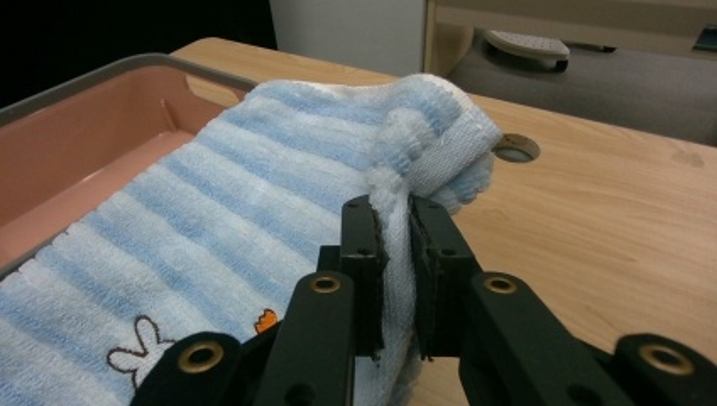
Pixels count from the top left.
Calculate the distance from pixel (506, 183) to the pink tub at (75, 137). 408mm.
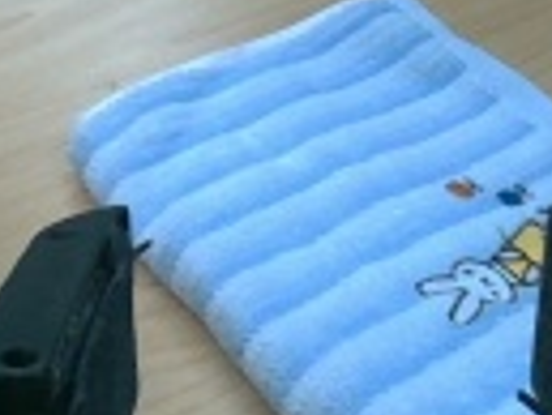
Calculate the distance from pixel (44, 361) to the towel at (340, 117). 258mm.
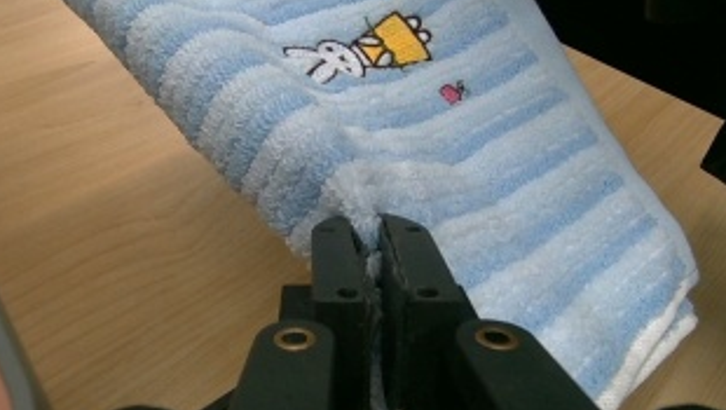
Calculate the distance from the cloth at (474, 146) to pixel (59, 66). 304mm.
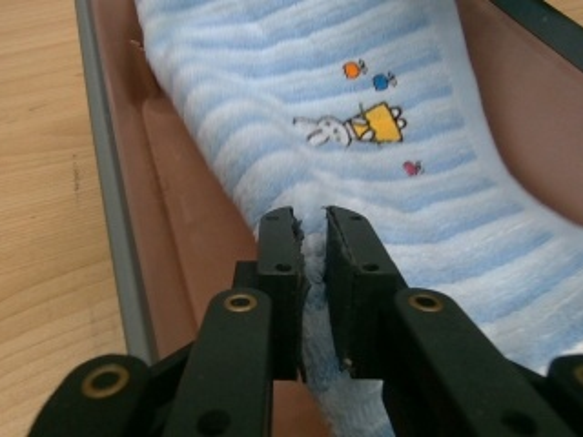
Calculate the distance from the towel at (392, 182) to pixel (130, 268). 130mm.
